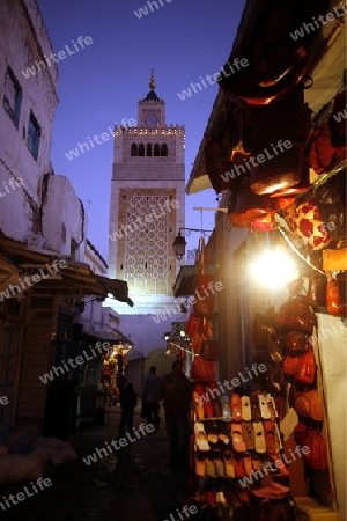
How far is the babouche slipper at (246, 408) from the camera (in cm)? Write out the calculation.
Edge pixels: (246, 395), (246, 421)
Physical size parallel to the image plane ~ 27.7 cm
Size in the image = 421 - 395 = 26 px
Focal length ~ 370 px
Depth = focal length * physical size / size in the image = 370 * 27.7 / 26 = 394.2 cm
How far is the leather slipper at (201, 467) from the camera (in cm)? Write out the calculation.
Edge pixels: (200, 455), (200, 477)
Physical size parallel to the image plane ~ 22.3 cm
Size in the image = 477 - 455 = 22 px
Depth = focal length * physical size / size in the image = 370 * 22.3 / 22 = 375.0 cm
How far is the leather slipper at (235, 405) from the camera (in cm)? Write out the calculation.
Edge pixels: (235, 393), (236, 421)
Physical size parallel to the image plane ~ 30.4 cm
Size in the image = sqrt((236 - 235)**2 + (421 - 393)**2) = 28 px
Depth = focal length * physical size / size in the image = 370 * 30.4 / 28 = 401.7 cm
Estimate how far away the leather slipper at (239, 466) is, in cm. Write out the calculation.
Edge pixels: (237, 455), (240, 477)
Physical size parallel to the image plane ~ 23.2 cm
Size in the image = sqrt((240 - 237)**2 + (477 - 455)**2) = 22 px
Depth = focal length * physical size / size in the image = 370 * 23.2 / 22 = 390.2 cm
